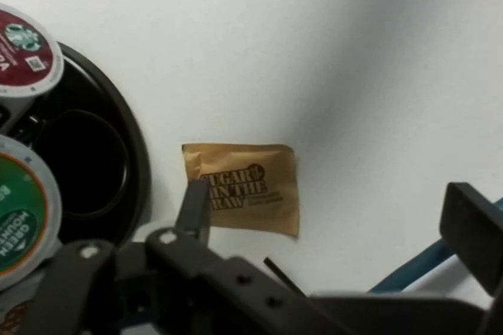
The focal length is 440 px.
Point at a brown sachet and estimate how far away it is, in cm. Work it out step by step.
Location: (249, 170)
Edge pixels: (239, 228), (241, 144)
Span in the image = sqrt((241 - 239)^2 + (228 - 144)^2) = 84 px
True span: about 4.8 cm
Distance = focal length * true span / span in the image = 440 * 4.8 / 84 = 25.1 cm
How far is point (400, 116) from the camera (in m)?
0.21
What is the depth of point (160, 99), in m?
0.24
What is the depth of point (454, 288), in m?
0.22
